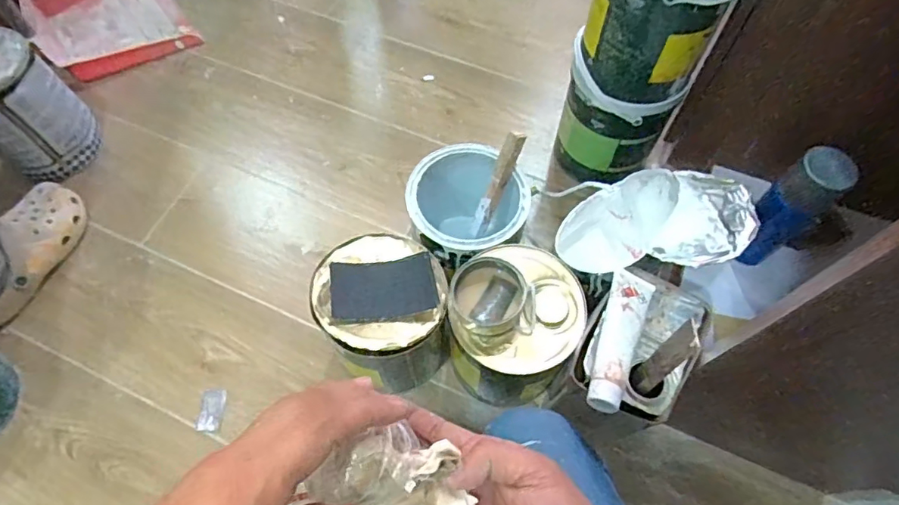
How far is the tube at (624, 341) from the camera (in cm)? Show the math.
Opposite edges: (635, 276), (597, 411)
Real size ≈ 15.1 cm
Apparent size = sqrt((635 - 597)^2 + (411 - 276)^2) = 140 px
Focal length ≈ 540 px
Distance from the camera = focal length * real size / apparent size = 540 * 15.1 / 140 = 58.2 cm
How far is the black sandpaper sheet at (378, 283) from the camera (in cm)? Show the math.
Opposite edges: (330, 296), (436, 283)
Real size ≈ 12.8 cm
Apparent size = sqrt((436 - 330)^2 + (296 - 283)^2) = 107 px
Distance from the camera = focal length * real size / apparent size = 540 * 12.8 / 107 = 64.6 cm
